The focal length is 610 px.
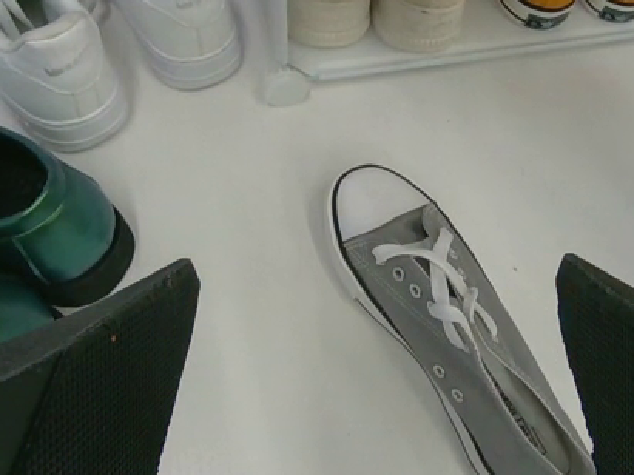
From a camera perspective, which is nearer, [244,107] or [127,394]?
[127,394]

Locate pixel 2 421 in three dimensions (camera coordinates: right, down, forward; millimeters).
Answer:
(-38, 22, 80)

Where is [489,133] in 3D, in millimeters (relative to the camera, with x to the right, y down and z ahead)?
(145, -87, 490)

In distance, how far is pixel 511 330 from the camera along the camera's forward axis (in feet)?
1.214

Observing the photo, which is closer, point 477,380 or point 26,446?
point 26,446

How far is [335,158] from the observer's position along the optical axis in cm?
47.5

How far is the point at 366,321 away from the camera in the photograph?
1.380ft

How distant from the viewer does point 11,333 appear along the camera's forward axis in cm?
33.7

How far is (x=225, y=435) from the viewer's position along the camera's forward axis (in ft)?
1.274

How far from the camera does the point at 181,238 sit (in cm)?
44.3

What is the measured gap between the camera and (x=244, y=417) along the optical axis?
39.3 cm

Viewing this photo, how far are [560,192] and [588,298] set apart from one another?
1.247 ft

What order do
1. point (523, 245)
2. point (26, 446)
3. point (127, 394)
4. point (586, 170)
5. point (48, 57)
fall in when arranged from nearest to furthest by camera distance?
point (26, 446), point (127, 394), point (48, 57), point (523, 245), point (586, 170)

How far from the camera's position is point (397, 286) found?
378 mm

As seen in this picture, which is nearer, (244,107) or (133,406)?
(133,406)

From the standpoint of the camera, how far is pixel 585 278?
122 millimetres

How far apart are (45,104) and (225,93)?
0.137m

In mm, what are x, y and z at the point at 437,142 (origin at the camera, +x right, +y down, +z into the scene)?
(99, -78, 485)

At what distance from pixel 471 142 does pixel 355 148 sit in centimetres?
9.7

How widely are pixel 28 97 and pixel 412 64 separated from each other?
29.4 centimetres

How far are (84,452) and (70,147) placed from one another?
40.0cm

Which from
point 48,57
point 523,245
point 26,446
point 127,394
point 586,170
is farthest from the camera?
point 586,170

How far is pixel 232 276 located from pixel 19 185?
0.472 feet
